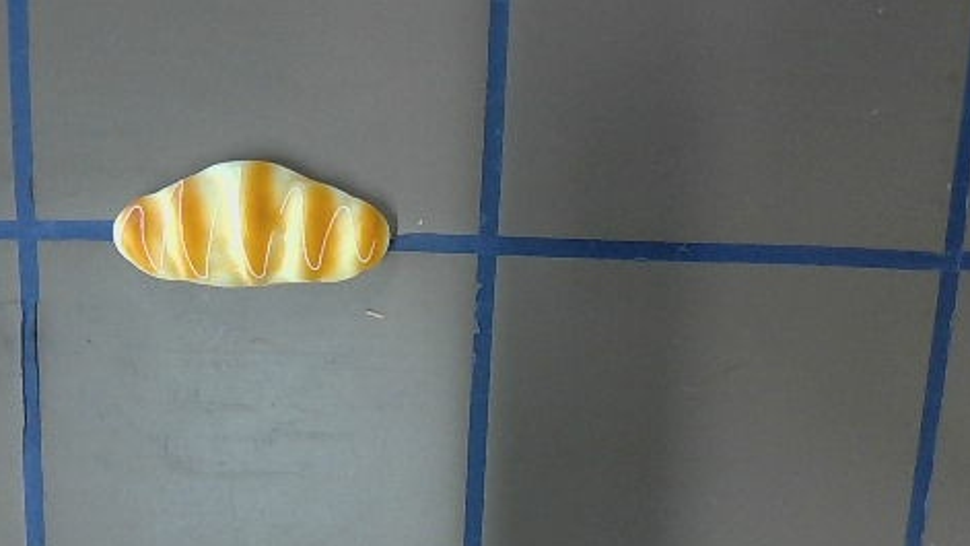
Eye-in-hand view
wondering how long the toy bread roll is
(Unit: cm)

About 13.9 cm.

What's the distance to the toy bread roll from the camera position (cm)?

About 48.8 cm.

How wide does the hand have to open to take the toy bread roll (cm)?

About 6.3 cm.

